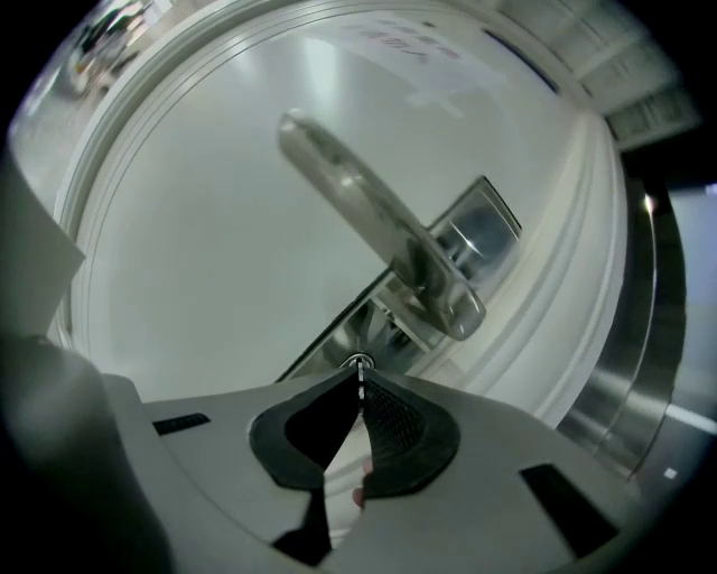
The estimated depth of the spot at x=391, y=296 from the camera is 11.7 cm.
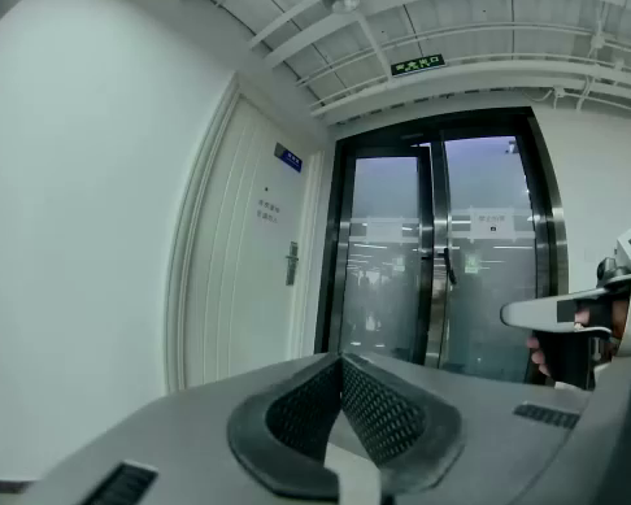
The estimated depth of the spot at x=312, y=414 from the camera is 7.6 cm.
